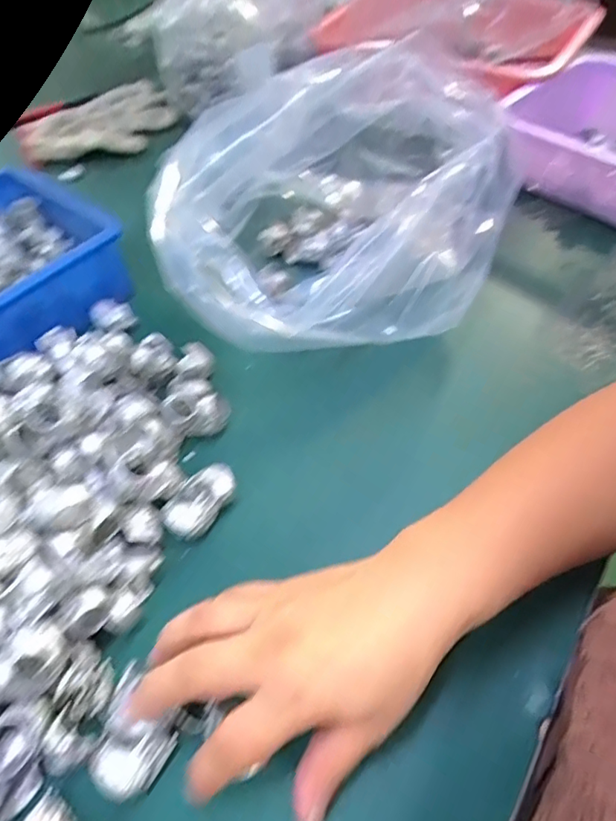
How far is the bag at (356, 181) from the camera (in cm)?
42.0
